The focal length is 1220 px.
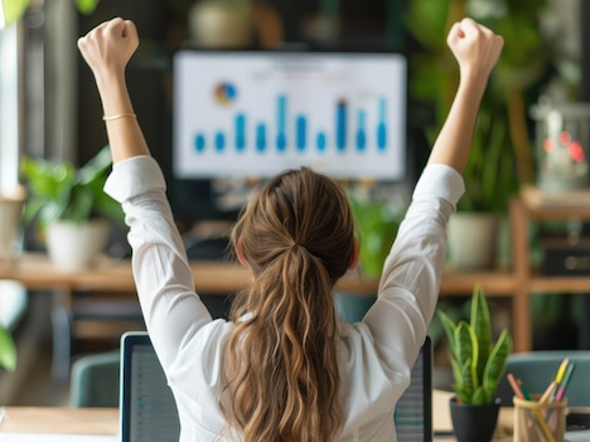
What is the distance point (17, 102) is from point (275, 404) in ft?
15.6

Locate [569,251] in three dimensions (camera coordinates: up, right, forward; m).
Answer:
(-0.10, 0.88, 3.93)

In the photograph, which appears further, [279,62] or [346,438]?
[279,62]

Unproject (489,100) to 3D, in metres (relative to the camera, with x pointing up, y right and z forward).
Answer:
(0.53, 0.85, 5.33)

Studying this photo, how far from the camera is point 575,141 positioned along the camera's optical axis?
413cm

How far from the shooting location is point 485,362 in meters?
2.05

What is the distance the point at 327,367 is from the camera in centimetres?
151

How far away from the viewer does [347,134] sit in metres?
4.16

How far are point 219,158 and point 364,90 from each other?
54cm

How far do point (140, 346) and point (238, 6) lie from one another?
4493mm

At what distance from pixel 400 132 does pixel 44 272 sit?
4.22ft

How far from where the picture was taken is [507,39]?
507 centimetres

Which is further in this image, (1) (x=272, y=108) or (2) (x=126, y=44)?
(1) (x=272, y=108)

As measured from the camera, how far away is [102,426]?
2.26m

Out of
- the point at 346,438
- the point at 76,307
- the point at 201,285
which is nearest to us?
the point at 346,438

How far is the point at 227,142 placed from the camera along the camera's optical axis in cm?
416

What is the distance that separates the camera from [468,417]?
2.04 meters

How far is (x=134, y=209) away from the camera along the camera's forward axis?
162 cm

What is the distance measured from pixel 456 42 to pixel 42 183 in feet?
7.29

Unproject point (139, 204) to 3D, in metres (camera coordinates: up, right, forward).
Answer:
(0.02, -0.21, 1.62)

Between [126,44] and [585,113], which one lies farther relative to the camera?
[585,113]

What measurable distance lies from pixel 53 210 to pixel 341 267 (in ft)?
7.62

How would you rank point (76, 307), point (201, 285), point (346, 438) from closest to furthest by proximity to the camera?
point (346, 438), point (201, 285), point (76, 307)
